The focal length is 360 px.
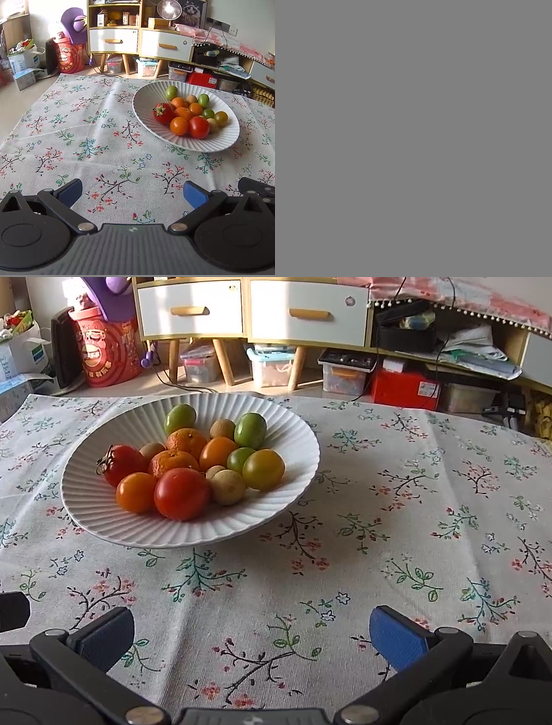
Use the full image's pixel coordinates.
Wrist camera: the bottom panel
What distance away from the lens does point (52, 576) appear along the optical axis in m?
0.234

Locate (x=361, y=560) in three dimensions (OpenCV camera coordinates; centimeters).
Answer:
(5.9, 4.0, 24.8)

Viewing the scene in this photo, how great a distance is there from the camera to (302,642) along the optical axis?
20.0cm

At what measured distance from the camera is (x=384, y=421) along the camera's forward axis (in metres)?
0.396

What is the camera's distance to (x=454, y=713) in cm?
5.1

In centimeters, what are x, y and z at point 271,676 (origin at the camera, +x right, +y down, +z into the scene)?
(-0.1, 9.6, 18.4)

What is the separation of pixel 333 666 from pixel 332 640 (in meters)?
0.017

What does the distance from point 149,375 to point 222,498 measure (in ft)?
4.206

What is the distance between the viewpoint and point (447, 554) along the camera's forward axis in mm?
247

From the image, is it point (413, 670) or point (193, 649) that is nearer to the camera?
point (413, 670)

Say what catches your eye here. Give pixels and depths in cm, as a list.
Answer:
- coarse woven tablecloth (427,511): 28.3 cm
- glossy red tomato (182,493): 23.7 cm

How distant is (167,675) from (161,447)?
0.190 metres

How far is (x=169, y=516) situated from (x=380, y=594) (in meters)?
0.150

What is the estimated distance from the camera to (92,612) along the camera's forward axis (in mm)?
214

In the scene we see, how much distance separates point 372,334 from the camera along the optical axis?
3.345 feet

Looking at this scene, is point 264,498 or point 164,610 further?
point 264,498

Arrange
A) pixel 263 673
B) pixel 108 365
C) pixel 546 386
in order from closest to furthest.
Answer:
pixel 263 673
pixel 546 386
pixel 108 365

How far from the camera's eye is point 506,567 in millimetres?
233
